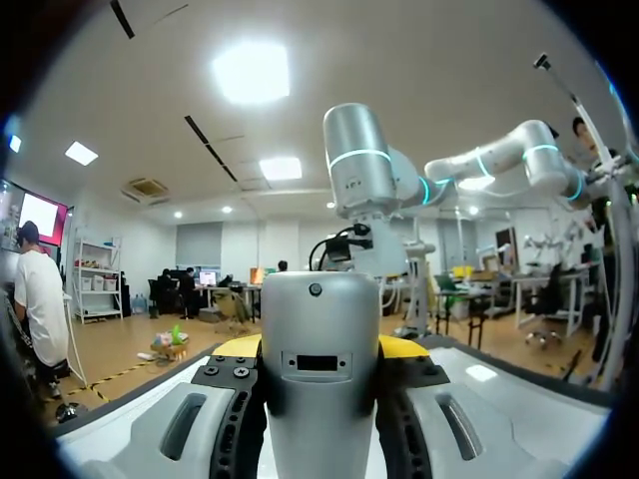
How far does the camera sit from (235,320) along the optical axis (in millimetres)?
3318

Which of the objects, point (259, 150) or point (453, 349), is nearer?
point (453, 349)

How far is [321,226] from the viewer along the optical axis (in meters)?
5.016

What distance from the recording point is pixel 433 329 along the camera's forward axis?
7.021 ft

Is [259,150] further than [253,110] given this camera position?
Yes

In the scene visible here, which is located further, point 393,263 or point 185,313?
point 185,313

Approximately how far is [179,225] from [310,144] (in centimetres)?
450.2

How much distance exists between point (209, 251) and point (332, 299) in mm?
5539

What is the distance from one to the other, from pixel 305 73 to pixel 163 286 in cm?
516.4

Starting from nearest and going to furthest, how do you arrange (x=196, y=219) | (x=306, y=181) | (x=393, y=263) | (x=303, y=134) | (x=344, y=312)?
(x=344, y=312) → (x=393, y=263) → (x=303, y=134) → (x=306, y=181) → (x=196, y=219)

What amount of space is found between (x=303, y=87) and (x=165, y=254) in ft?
17.270

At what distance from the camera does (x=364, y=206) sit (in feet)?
0.892

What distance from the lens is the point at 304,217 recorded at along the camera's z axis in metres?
5.029

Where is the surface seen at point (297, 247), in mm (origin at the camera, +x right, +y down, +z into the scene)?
(-645, 23, 4920)

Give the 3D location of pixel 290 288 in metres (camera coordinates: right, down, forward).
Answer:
(-0.013, 0.015, 0.075)

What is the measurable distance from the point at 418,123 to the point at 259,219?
413.7cm

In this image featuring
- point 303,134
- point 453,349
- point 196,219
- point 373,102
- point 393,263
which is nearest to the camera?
point 393,263

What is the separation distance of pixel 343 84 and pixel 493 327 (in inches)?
146.04

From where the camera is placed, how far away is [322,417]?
0.063 meters

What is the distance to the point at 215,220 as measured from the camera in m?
4.865

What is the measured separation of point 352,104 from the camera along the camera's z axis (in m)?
0.285

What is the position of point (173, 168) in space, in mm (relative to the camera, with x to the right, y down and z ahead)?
(-2356, -1230, 2503)

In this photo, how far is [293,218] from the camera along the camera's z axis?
5007 millimetres
